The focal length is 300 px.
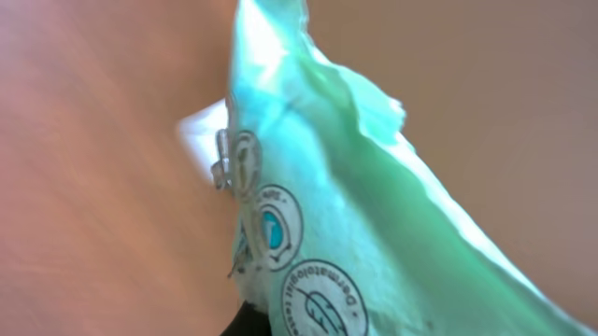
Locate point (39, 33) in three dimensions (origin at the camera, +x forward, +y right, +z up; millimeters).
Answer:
(251, -215, 112)

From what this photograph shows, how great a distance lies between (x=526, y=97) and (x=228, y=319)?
42.3 cm

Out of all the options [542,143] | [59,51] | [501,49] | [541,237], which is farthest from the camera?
[541,237]

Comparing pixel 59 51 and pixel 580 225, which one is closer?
pixel 59 51

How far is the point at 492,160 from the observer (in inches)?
15.61

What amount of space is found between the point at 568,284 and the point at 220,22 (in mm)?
620

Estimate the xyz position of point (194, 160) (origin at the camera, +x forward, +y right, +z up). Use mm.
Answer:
(345, -115, 8)

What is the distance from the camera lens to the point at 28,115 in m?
0.235

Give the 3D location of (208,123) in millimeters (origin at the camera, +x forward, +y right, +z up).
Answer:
(369, -106, 53)

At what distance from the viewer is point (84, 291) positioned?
0.240m

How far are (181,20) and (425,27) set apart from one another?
0.294m

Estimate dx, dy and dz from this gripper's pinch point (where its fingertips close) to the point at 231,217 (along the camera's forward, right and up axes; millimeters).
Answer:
(274, -79, -27)

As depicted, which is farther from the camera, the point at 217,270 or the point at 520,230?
the point at 520,230

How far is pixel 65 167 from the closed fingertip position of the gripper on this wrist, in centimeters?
24.5

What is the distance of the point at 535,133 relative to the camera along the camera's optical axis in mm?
358

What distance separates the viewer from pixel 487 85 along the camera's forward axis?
0.357 metres

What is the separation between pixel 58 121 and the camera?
249 mm

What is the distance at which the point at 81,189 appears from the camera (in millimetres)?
253

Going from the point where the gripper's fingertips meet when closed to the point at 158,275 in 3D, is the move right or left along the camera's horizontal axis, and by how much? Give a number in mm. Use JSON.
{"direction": "left", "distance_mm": 131}

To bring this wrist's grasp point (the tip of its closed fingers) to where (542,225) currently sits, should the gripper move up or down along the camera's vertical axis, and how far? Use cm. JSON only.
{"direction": "down", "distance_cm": 4.5}

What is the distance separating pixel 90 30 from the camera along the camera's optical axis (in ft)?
0.927

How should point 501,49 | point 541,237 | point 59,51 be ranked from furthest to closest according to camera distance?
1. point 541,237
2. point 501,49
3. point 59,51

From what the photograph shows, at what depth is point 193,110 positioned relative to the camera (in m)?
0.357

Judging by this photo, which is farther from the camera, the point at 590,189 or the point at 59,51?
the point at 590,189

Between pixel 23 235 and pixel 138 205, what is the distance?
0.085 metres

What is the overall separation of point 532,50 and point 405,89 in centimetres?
13.6
